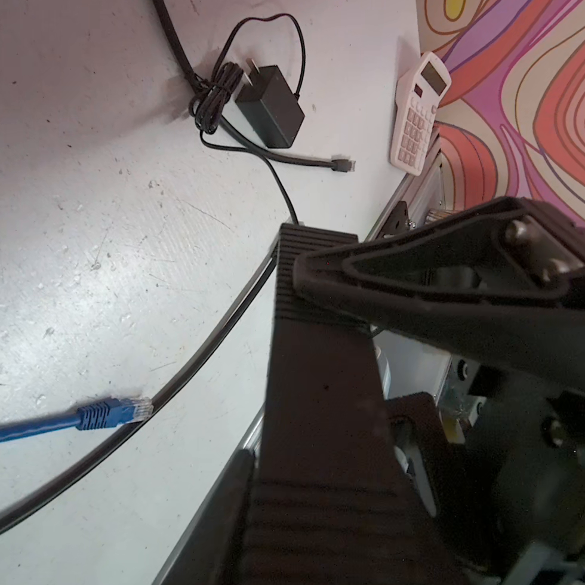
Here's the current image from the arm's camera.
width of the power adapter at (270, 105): 42 millimetres.
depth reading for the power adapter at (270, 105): 296 millimetres.
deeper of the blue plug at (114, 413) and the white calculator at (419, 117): The white calculator.
